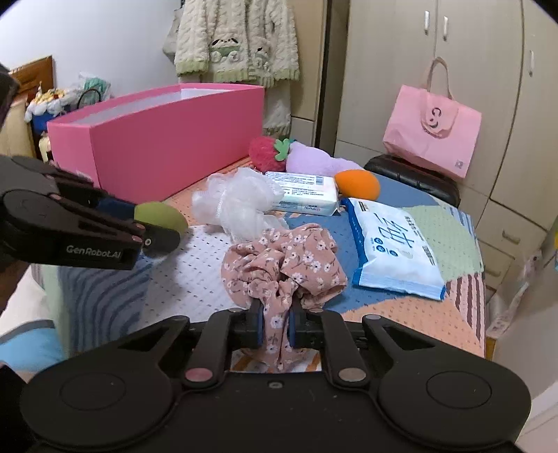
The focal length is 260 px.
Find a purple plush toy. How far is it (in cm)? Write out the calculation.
Location: (305, 159)
Edges: (287, 156), (356, 163)
Size in the image = sqrt((356 - 287)^2 + (163 - 156)^2) = 69 px
Real size ≈ 8.8 cm
Depth = focal length * real size / size in the image = 260 * 8.8 / 69 = 33.2 cm
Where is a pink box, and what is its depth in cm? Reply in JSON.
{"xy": [144, 145], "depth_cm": 21.9}
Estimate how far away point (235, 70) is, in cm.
83.0
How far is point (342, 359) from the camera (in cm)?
6.2
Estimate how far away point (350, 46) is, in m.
0.77
